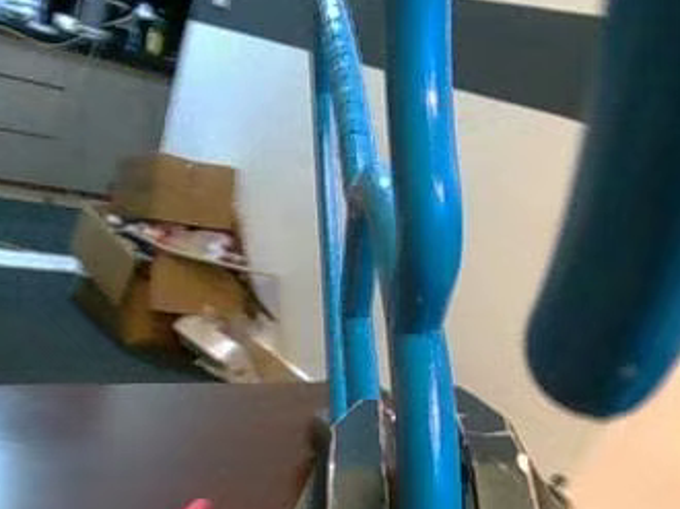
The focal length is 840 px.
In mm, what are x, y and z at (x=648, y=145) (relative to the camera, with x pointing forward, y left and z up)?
(61, -22, 8)

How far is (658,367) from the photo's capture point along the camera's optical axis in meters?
0.069

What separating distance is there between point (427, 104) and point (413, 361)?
0.025 metres

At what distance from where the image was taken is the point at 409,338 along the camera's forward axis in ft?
0.272

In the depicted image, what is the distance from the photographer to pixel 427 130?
0.079 m

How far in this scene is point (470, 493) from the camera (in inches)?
3.17

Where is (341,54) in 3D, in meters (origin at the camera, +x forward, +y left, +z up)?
(0.144, 0.000, 0.033)

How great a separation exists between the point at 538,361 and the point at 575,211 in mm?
14

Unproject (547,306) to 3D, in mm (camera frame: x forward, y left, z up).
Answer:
(71, -18, -4)

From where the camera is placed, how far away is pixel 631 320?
0.218 feet

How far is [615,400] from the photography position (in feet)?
0.232

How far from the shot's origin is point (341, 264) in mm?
134

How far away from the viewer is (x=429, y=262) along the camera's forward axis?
0.260ft

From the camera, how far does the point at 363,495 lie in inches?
3.16
